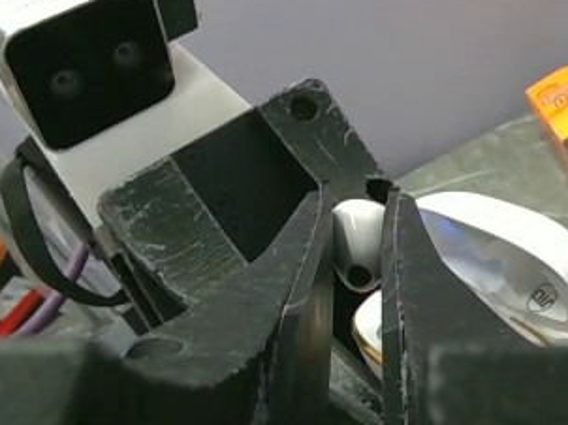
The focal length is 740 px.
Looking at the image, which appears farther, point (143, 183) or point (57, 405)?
point (143, 183)

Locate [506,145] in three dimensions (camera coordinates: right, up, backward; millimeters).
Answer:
(211, 62, -681)

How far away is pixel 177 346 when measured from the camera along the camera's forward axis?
8.0 cm

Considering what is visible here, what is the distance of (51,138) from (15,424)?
188 mm

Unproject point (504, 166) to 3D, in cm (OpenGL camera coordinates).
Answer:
(20.2, 4.1, -66.0)

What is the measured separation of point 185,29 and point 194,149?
0.040m

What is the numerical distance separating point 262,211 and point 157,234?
1.08 inches

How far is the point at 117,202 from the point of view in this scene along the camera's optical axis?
0.630 feet

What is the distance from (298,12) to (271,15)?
0.025m

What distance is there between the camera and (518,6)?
2.245ft

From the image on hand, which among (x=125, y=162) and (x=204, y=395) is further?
(x=125, y=162)

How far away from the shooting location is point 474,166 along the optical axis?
2.254ft

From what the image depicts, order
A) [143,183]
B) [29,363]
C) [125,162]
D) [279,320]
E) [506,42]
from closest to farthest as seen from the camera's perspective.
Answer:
1. [29,363]
2. [279,320]
3. [143,183]
4. [125,162]
5. [506,42]

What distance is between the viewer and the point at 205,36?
707mm

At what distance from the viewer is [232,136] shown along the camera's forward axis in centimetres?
20.6

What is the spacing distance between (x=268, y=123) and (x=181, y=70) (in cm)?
4.0

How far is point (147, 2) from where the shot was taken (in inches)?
7.94

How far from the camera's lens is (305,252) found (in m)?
0.116

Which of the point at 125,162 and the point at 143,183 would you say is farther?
the point at 125,162

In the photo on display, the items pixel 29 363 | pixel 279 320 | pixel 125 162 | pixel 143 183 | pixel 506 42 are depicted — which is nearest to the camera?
pixel 29 363

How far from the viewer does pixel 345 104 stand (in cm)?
74.0

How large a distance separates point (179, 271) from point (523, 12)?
601 mm

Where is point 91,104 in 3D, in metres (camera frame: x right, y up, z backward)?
(-0.054, 0.031, -0.214)
